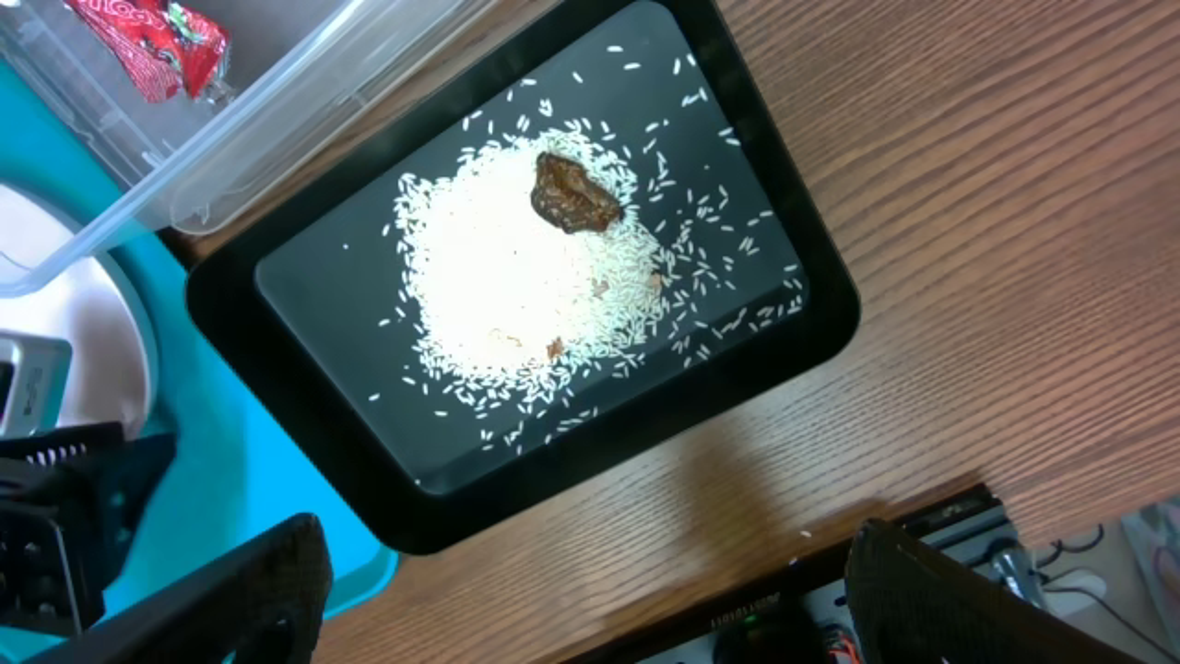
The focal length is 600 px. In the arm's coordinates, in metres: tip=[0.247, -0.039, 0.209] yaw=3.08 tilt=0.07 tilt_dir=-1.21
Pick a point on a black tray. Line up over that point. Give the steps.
Black tray: pixel (288, 292)
Spot straight below the gripper: (601, 247)
Gap right in the image: about -0.165 m
Gap up in the image: about -0.027 m
Image right, in the arm's axes = (cos(yaw), sin(yaw)) = (cos(3.08), sin(3.08)) = (-0.998, 0.062)
Image up, in the arm's axes = (-sin(yaw), cos(yaw)) = (-0.062, -0.998)
Move = gap right * image right + gap up * image up = -0.165 * (-0.998, 0.062) + (-0.027) * (-0.062, -0.998) = (0.166, 0.017) m
Target = tip + move = (0.247, -0.039) + (0.166, 0.017) = (0.413, -0.022) m
Length of the move = sqrt(0.166^2 + 0.017^2) = 0.167 m
Already lined up (within 0.02 m)? 0.167 >= 0.02, so no
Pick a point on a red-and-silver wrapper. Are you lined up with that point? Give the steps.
Red-and-silver wrapper: pixel (170, 45)
Spot straight below the gripper: (601, 247)
Gap right in the image: about -0.166 m
Gap up in the image: about 0.088 m
Image right, in the arm's axes = (cos(yaw), sin(yaw)) = (cos(3.08), sin(3.08)) = (-0.998, 0.062)
Image up, in the arm's axes = (-sin(yaw), cos(yaw)) = (-0.062, -0.998)
Move = gap right * image right + gap up * image up = -0.166 * (-0.998, 0.062) + 0.088 * (-0.062, -0.998) = (0.160, -0.098) m
Target = tip + move = (0.247, -0.039) + (0.160, -0.098) = (0.407, -0.137) m
Length of the move = sqrt(0.160^2 + (-0.098)^2) = 0.188 m
Lined up (within 0.02 m)? 0.188 >= 0.02, so no
